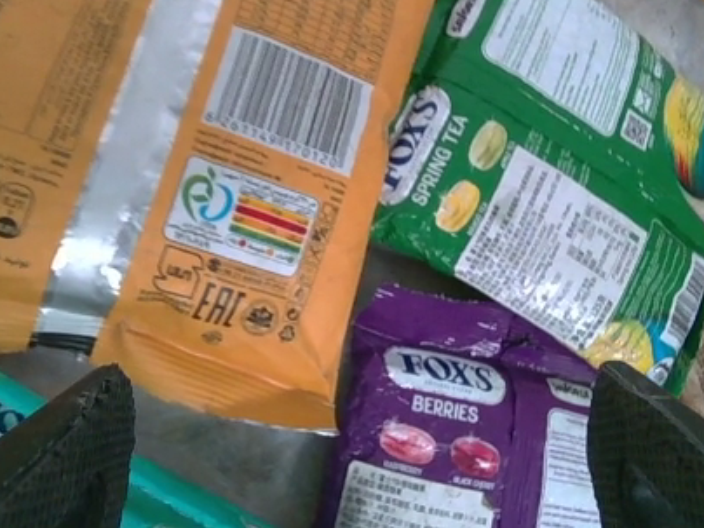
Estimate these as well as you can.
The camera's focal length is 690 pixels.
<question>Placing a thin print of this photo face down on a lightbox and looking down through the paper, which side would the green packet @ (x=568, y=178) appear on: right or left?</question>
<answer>Left.</answer>
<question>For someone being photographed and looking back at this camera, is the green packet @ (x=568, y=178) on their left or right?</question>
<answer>Left.</answer>
